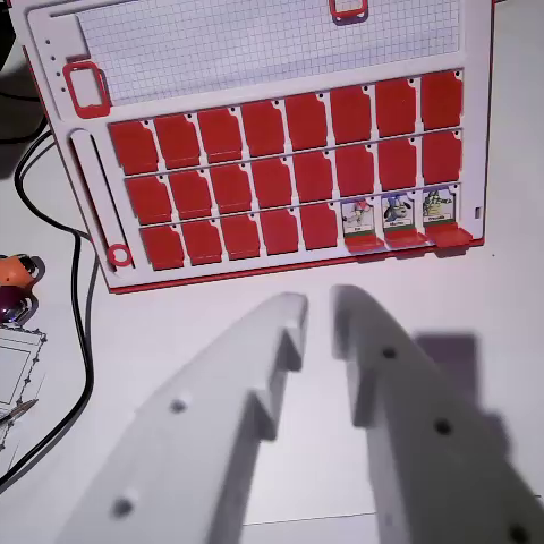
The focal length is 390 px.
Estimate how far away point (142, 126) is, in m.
0.28
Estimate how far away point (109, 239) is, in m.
0.31
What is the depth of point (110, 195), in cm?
29.5
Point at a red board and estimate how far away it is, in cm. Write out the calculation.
Position in the image: (149, 192)
Endpoints: (143, 177), (156, 222)
Size in pixels = √((156 - 143)² + (222 - 177)²) = 47 px
Actual size ≈ 3.4 cm
Distance from the camera = focal length × actual size / size in pixels = 390 × 3.4 / 47 = 28.2 cm
